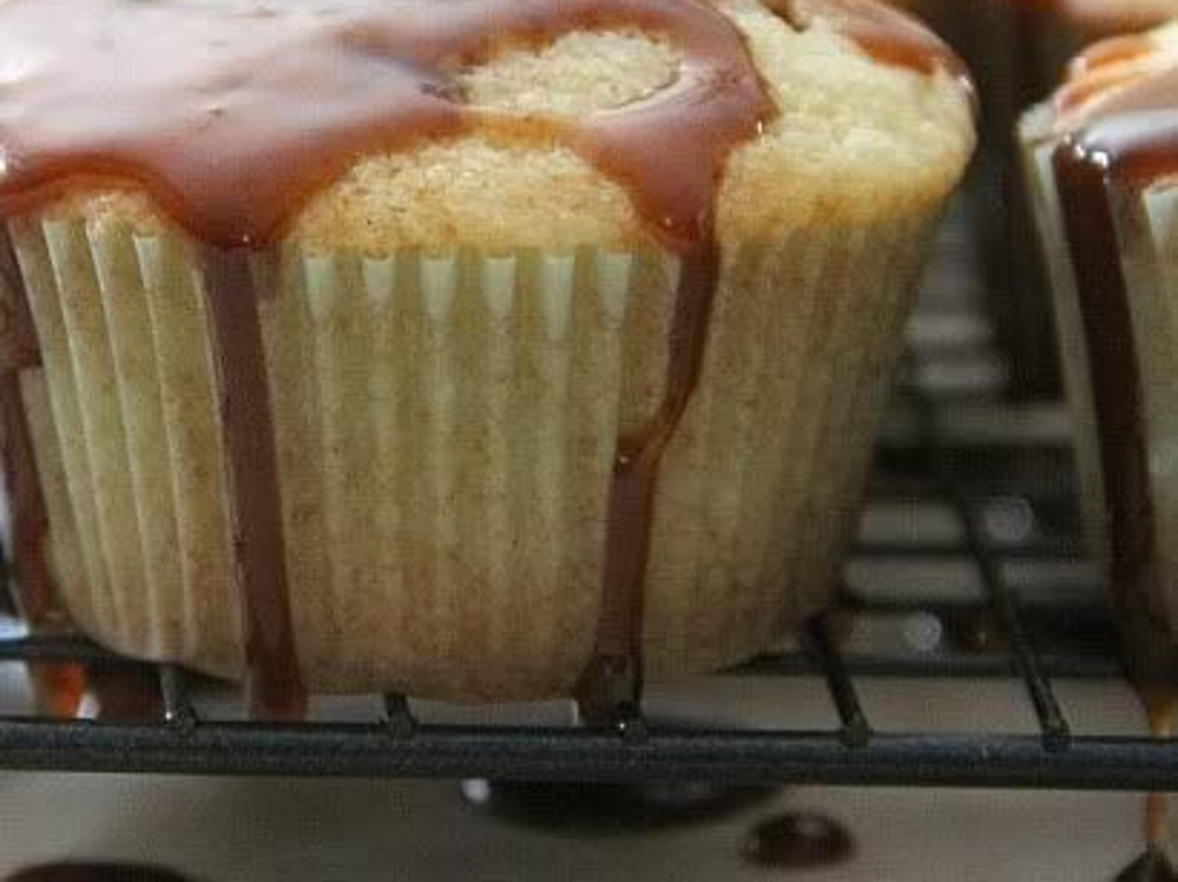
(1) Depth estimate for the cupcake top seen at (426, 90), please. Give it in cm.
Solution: 26 cm.
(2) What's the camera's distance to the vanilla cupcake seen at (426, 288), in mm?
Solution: 257 mm.
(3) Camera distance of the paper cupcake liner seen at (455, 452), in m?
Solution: 0.26 m.
